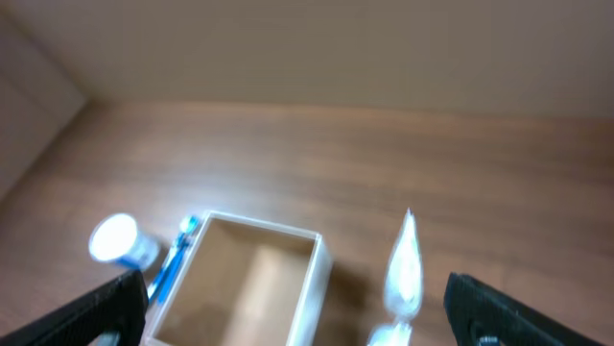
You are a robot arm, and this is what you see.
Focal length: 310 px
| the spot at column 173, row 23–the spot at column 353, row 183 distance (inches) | 18.8 |
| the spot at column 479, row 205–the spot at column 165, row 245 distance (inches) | 21.7 |
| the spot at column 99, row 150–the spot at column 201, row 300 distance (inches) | 21.6 |
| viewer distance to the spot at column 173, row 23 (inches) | 24.4 |
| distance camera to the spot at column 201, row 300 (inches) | 18.7 |
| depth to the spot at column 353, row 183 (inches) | 22.3 |
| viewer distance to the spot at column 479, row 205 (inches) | 19.3 |
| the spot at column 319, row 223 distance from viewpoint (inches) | 21.1 |
